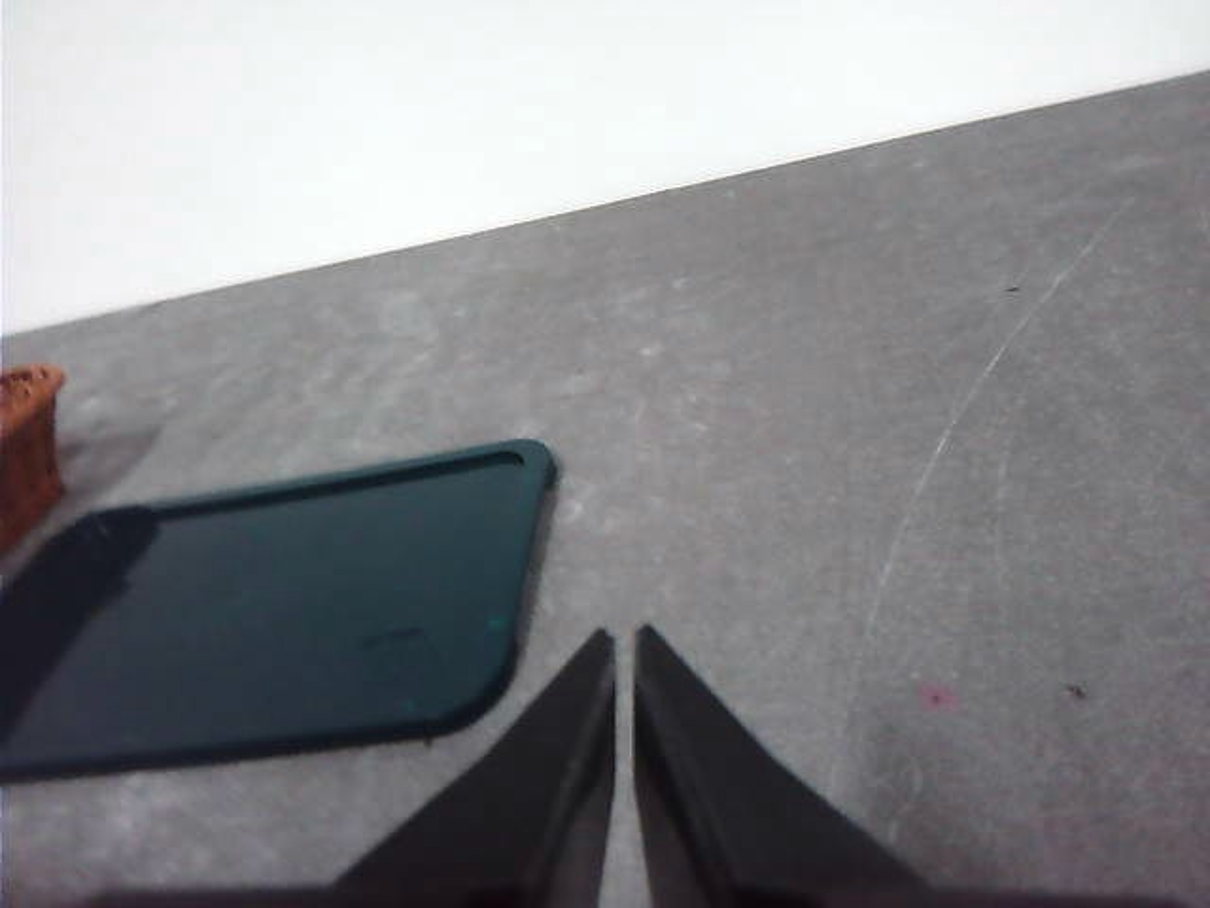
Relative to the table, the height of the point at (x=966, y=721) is 0 millimetres.
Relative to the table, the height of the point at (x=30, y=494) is 16 millimetres.
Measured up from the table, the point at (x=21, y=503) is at 16 millimetres.
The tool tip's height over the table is 120 millimetres.
